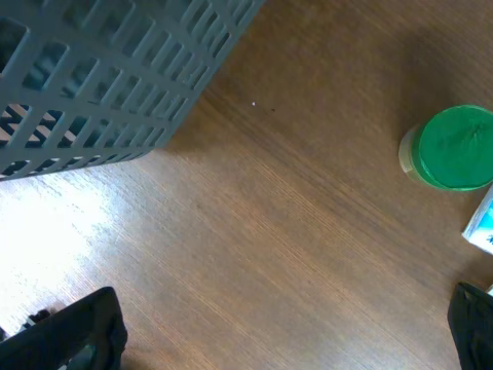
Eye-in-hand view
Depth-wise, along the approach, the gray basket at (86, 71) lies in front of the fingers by 12cm.
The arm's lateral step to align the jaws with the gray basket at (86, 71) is 11cm to the left.
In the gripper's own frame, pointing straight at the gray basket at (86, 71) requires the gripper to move up.
